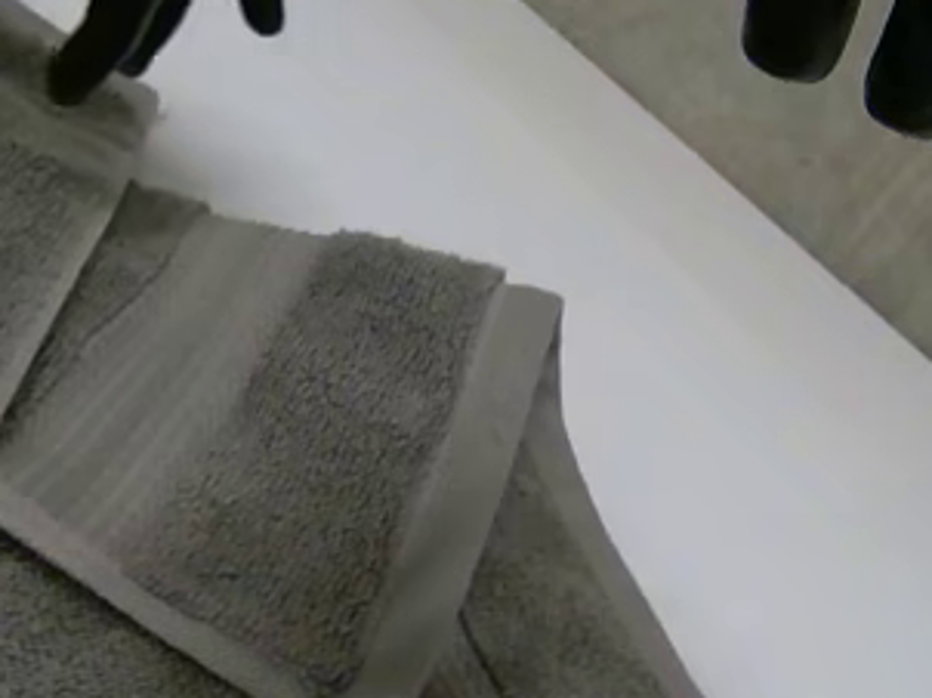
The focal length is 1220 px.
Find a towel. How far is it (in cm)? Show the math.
Position in the image: (254, 446)
Edge pixels: (68, 312), (483, 544)
Apparent size = √((483 − 68)² + (544 − 312)²) = 475 px
Actual size ≈ 11.7 cm
Distance = focal length × actual size / apparent size = 1220 × 11.7 / 475 = 30.1 cm
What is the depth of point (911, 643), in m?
0.392
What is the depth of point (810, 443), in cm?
48.0
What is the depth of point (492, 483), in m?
0.322
